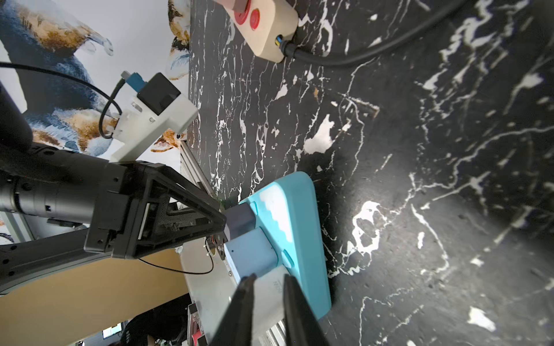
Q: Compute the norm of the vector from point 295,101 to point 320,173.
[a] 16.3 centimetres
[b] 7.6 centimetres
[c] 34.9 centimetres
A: [b] 7.6 centimetres
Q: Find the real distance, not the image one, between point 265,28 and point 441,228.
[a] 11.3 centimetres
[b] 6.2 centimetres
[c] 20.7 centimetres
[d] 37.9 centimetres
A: [c] 20.7 centimetres
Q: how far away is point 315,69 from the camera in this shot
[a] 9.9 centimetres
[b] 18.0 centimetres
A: [b] 18.0 centimetres
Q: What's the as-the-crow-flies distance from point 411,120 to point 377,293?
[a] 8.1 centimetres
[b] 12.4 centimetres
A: [b] 12.4 centimetres
